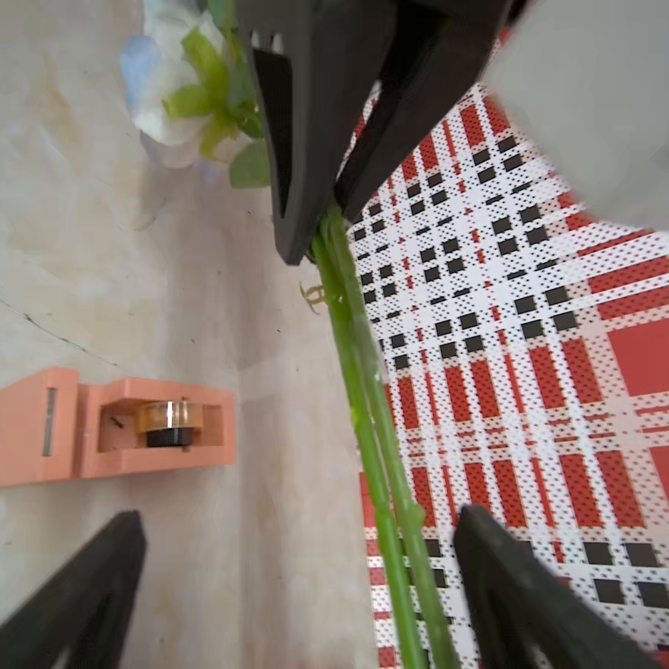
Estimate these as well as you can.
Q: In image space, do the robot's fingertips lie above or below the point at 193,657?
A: Above.
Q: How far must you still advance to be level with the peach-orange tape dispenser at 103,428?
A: About 9.8 cm.
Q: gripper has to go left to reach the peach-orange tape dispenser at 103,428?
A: Yes.
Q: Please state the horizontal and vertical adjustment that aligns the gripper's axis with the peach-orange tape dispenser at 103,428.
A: 10.7 cm left and 4.9 cm down.
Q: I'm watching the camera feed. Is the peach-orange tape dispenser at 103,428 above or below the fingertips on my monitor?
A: Above.
